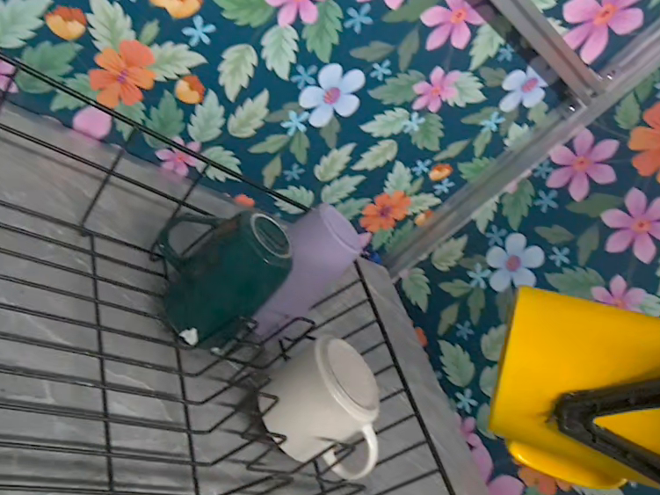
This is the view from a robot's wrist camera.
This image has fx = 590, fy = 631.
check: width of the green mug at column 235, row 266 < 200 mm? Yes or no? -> Yes.
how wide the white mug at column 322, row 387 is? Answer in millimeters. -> Somewhere near 94 mm.
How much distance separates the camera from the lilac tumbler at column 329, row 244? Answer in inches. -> Roughly 22.2 in from the viewpoint.
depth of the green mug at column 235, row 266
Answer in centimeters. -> I'd say 49.8 cm.
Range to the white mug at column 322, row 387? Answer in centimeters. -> Around 50.2 cm.
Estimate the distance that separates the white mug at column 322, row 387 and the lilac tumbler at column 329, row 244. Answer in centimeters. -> They're about 13.1 cm apart.
